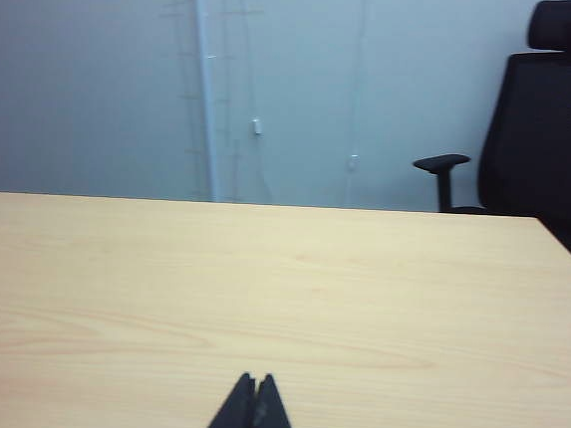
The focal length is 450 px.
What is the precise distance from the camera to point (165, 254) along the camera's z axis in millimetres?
615

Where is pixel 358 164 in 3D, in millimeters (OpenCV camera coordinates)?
(312, -212, 1935)

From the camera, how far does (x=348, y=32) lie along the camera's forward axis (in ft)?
5.696

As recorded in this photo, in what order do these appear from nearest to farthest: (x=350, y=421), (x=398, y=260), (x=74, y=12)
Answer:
(x=350, y=421)
(x=398, y=260)
(x=74, y=12)

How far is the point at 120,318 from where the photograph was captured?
471mm

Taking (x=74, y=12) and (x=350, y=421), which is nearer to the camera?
(x=350, y=421)

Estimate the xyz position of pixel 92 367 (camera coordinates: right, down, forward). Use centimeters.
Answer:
(-16.6, 13.3, 39.8)

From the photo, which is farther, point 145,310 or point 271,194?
point 271,194

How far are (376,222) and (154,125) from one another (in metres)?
1.419

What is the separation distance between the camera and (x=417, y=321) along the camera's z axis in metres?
0.454

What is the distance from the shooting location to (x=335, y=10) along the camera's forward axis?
1712 mm

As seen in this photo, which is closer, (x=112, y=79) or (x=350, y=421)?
(x=350, y=421)

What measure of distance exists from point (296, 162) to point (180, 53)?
628 millimetres

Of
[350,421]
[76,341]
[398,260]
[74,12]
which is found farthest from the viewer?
[74,12]

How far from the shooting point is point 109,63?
5.926 feet

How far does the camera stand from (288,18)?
1.731 meters

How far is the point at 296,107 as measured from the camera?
186.0 centimetres

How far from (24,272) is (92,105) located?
1469mm

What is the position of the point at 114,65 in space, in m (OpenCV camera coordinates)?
(-0.669, -0.582, 1.810)

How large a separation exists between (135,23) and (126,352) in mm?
1633

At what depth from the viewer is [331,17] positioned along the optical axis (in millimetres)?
1721

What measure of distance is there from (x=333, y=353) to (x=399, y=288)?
0.146m

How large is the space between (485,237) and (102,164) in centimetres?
171.2
